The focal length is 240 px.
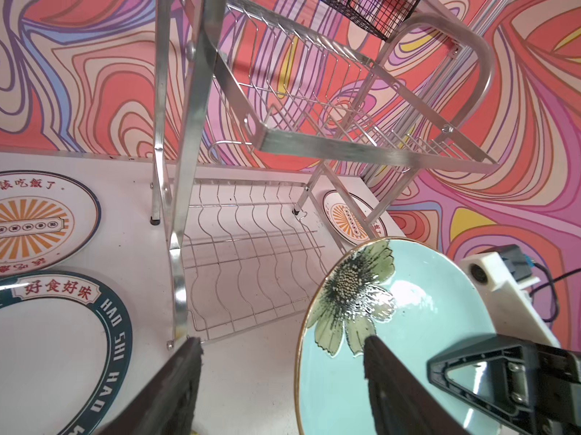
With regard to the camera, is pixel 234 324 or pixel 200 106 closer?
pixel 200 106

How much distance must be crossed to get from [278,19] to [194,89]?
0.231 meters

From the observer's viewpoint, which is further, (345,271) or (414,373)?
(414,373)

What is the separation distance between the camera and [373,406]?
88 mm

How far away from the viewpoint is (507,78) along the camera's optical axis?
0.605 meters

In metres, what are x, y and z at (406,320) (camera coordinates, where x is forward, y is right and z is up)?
(0.232, 0.107, -0.090)

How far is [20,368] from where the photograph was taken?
248 millimetres

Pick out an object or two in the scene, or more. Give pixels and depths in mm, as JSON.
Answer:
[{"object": "green-lettered plate", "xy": [27, 358], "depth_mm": 254}]

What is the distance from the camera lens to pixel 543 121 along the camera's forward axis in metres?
0.555

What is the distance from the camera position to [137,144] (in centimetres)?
51.2

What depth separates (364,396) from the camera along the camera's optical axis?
0.670 ft

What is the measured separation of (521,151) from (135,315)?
842 millimetres

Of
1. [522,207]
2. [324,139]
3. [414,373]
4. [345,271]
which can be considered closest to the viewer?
[324,139]

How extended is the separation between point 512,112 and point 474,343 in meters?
0.621

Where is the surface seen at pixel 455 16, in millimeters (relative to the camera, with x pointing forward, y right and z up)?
(610, 408, 468)

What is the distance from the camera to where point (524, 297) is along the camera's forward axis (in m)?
0.231

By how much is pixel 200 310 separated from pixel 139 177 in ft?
0.943

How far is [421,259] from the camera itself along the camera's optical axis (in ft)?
0.740
